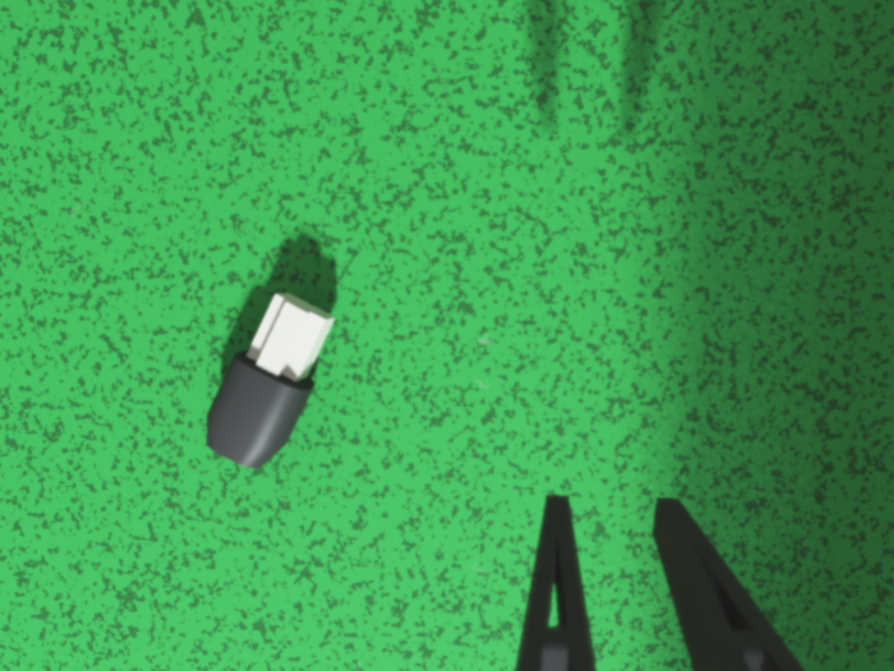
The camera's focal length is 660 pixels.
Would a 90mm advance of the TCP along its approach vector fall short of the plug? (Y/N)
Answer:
N
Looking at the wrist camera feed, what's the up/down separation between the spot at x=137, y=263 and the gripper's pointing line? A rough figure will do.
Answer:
Move 22mm up.
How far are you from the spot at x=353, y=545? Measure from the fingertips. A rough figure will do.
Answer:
79mm.
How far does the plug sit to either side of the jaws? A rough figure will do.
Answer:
64mm to the left.
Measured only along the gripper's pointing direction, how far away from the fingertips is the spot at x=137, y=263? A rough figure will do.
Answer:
Approximately 63mm.
